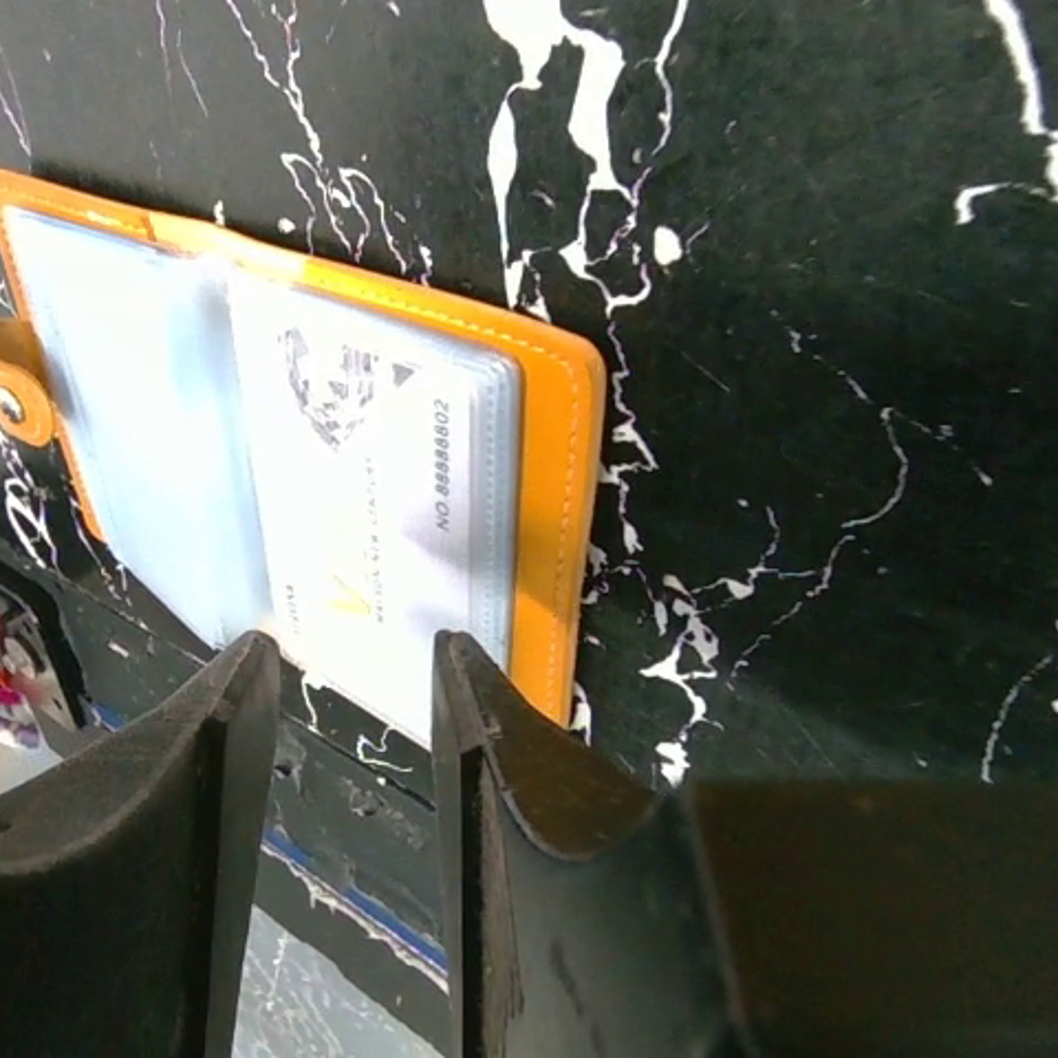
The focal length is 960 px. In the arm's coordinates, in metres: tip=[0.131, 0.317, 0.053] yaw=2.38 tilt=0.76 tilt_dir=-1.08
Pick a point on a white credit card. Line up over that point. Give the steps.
White credit card: pixel (380, 435)
Spot straight below the gripper: (466, 562)
Offset right in the picture ~ -0.019 m
Offset up in the picture ~ 0.019 m
Picture right, in the arm's axes = (cos(yaw), sin(yaw)) = (cos(2.38), sin(2.38)) = (-0.724, 0.690)
Picture up, in the arm's axes = (-sin(yaw), cos(yaw)) = (-0.690, -0.724)
Move = offset right * picture right + offset up * picture up = -0.019 * (-0.724, 0.690) + 0.019 * (-0.690, -0.724) = (0.001, -0.027) m
New position = tip + move = (0.131, 0.317) + (0.001, -0.027) = (0.132, 0.290) m
Length of the move = sqrt(0.001**2 + (-0.027)**2) = 0.027 m
Lined up already (within 0.02 m)? 0.027 >= 0.02, so no
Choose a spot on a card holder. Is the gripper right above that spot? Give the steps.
Card holder: pixel (236, 373)
Spot straight below the gripper: (466, 562)
Offset right in the picture ~ -0.055 m
Offset up in the picture ~ 0.018 m
Picture right, in the arm's axes = (cos(yaw), sin(yaw)) = (cos(2.38), sin(2.38)) = (-0.724, 0.690)
Picture up, in the arm's axes = (-sin(yaw), cos(yaw)) = (-0.690, -0.724)
Move = offset right * picture right + offset up * picture up = -0.055 * (-0.724, 0.690) + 0.018 * (-0.690, -0.724) = (0.027, -0.051) m
New position = tip + move = (0.131, 0.317) + (0.027, -0.051) = (0.158, 0.266) m
Length of the move = sqrt(0.027**2 + (-0.051)**2) = 0.058 m
Lined up (within 0.02 m)? 0.058 >= 0.02, so no
